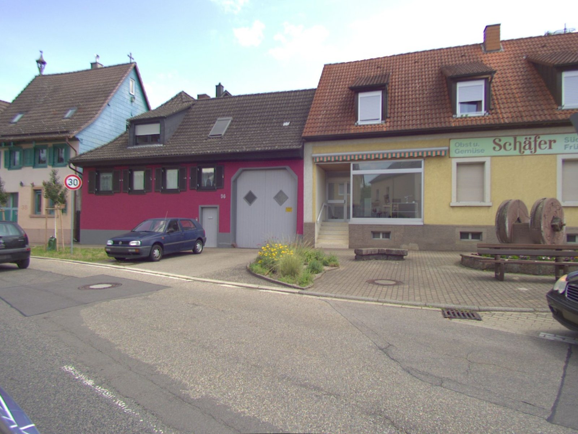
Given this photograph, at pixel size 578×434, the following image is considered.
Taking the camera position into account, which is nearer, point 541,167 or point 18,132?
point 541,167

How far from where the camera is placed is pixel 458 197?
46.8ft

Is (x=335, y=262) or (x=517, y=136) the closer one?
(x=335, y=262)

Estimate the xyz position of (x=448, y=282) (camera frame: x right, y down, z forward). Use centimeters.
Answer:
(344, 137, 784)

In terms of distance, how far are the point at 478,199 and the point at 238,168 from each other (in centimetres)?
1029

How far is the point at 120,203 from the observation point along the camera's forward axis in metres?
19.0

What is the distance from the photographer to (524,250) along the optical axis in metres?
9.42

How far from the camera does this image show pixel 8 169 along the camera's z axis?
71.5 ft

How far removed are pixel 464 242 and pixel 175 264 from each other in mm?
10630

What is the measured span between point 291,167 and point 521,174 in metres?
8.95

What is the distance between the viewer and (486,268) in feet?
31.2

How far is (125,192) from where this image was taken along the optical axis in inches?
743

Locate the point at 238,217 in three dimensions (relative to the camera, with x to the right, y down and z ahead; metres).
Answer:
(-2.41, 0.02, 17.21)

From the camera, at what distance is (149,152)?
60.0ft

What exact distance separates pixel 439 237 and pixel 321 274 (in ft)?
24.3

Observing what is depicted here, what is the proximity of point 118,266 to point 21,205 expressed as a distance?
15.0 metres

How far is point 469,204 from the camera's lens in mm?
13936

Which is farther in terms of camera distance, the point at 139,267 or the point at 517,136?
the point at 517,136

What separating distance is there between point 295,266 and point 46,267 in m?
7.84

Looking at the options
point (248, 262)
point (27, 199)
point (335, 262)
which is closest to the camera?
point (335, 262)

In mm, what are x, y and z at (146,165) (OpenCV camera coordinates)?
(-7291, -2538, 18305)

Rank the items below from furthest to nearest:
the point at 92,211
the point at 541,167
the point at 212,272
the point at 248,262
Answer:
the point at 92,211 > the point at 541,167 > the point at 248,262 > the point at 212,272

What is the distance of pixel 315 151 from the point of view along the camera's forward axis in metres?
15.9
